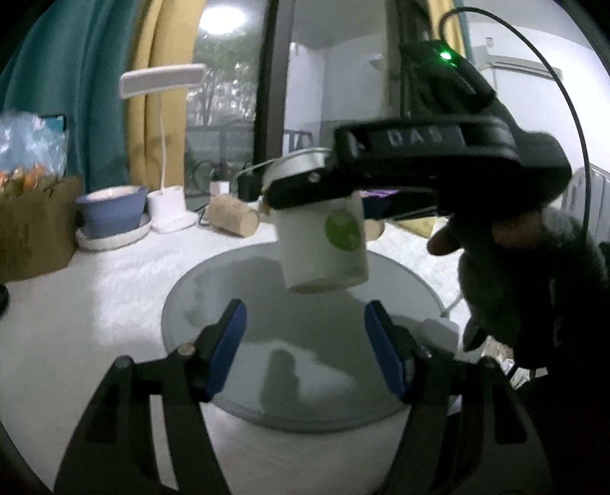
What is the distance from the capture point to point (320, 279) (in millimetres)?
126

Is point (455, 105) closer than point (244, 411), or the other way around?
point (455, 105)

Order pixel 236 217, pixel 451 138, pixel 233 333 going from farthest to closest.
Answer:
pixel 236 217 > pixel 233 333 > pixel 451 138

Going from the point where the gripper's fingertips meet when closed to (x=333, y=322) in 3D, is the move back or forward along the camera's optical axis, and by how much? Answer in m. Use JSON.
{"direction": "forward", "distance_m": 0.082}

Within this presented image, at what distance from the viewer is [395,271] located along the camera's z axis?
0.314 metres

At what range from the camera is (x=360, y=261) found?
0.429 ft

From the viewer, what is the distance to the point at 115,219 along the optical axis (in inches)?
12.27

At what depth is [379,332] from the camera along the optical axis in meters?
0.093

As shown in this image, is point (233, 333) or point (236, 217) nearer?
point (233, 333)

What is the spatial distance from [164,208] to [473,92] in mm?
522

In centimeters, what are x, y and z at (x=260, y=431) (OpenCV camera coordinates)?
(-2.6, 11.3, 10.8)

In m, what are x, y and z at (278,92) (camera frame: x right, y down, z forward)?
(-0.076, -0.470, 0.596)

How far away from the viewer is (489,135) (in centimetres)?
6.1

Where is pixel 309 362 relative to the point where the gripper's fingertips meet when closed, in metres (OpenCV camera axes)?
(0.005, 0.054, 0.035)

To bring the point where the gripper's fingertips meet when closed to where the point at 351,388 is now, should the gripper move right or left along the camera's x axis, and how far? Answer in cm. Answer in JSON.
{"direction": "right", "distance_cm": 3.4}

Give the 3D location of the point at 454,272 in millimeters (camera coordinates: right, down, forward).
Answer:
(240, 41, 315)

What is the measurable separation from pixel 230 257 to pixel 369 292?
199mm

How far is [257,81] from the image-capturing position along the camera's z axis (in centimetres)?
60.6

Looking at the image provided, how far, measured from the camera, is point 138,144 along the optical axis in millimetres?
376

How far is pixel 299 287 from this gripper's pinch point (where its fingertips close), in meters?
0.012

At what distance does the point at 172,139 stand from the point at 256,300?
16.65 inches

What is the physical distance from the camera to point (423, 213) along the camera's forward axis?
17.3 cm

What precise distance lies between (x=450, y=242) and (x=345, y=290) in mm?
155

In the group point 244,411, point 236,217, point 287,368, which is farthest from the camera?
point 236,217

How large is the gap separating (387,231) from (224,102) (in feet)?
1.935

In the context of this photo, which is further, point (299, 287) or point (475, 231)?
point (299, 287)

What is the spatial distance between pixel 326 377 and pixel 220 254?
0.247 metres
